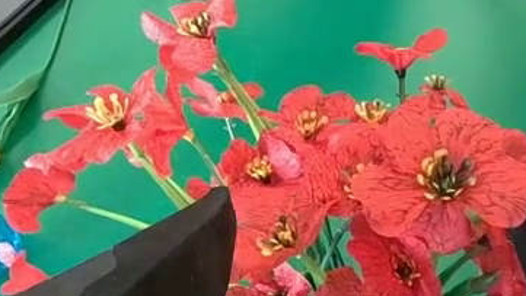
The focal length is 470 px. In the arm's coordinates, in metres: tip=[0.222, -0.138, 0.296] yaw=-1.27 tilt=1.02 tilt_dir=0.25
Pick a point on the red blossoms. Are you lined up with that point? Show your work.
Red blossoms: pixel (426, 175)
Going straight down, the gripper lands at: (378, 209)
Gap right in the image ≈ 0.009 m
Gap up in the image ≈ 0.003 m
Image right, in the arm's axes = (cos(yaw), sin(yaw)) = (cos(-1.27), sin(-1.27)) = (0.296, -0.955)
Image up, in the arm's axes = (-sin(yaw), cos(yaw)) = (0.955, 0.296)
Move = gap right × image right + gap up × image up = 0.009 × (0.296, -0.955) + 0.003 × (0.955, 0.296) = (0.006, -0.008) m
Target = tip + move = (0.222, -0.138) + (0.006, -0.008) = (0.228, -0.146) m
Distance to move = √(0.006² + (-0.008)²) = 0.010 m
Lined up (within 0.02 m)? 0.010 < 0.02, so yes
